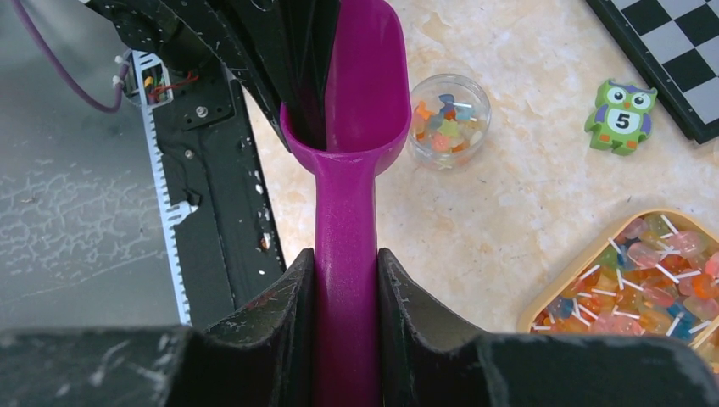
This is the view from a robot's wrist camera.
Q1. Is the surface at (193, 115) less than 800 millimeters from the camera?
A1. Yes.

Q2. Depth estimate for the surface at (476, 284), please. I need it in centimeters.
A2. About 37.4 centimeters.

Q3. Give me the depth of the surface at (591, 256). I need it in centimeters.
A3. About 32.5 centimeters.

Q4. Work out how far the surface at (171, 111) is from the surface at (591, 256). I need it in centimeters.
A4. About 48.9 centimeters.

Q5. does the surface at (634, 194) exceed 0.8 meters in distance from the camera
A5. No.

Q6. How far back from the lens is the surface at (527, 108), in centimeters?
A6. About 39.7 centimeters.

